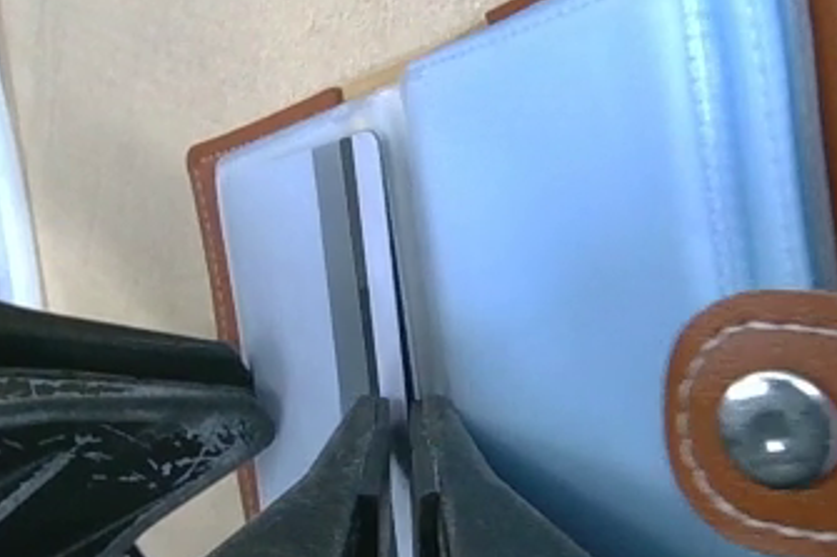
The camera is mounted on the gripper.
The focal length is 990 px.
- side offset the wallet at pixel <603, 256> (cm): 2 right
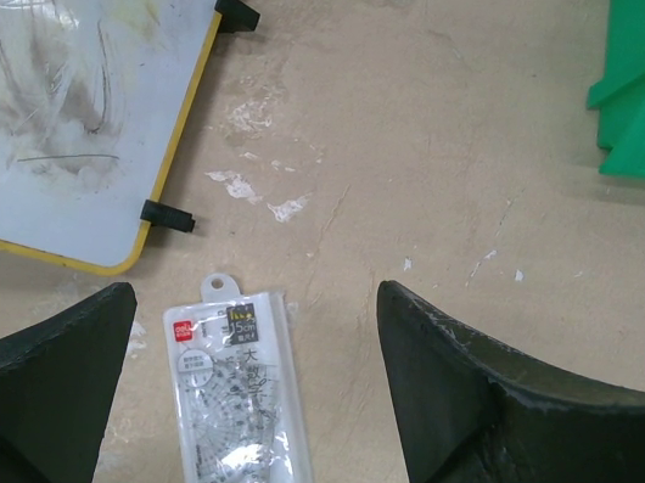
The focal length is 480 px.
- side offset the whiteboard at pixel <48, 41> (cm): 13 left
